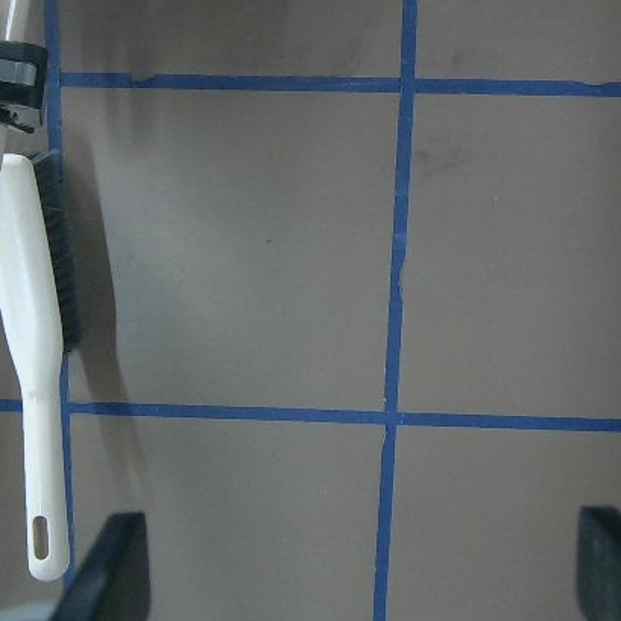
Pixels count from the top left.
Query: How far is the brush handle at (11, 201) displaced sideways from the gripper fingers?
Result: Just about 20.1 centimetres left.
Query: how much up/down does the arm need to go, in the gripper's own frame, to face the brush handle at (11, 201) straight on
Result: Offset is 7.5 centimetres up.
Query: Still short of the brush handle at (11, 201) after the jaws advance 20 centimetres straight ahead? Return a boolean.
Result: true
